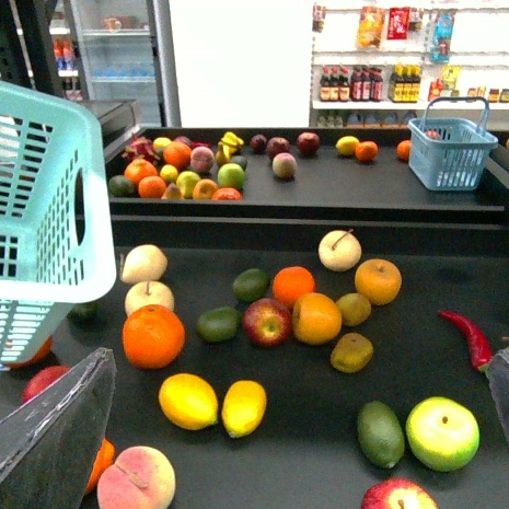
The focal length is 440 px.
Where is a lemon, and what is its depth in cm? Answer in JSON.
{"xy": [243, 408], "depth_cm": 57.7}
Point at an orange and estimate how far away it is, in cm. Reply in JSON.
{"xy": [154, 336], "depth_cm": 65.9}
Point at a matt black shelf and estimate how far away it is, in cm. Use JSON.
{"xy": [296, 472], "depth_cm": 54.4}
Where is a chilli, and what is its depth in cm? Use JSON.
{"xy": [477, 343], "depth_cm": 71.9}
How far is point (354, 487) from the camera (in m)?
0.524
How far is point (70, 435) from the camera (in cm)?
8.1
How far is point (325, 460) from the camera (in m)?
0.557
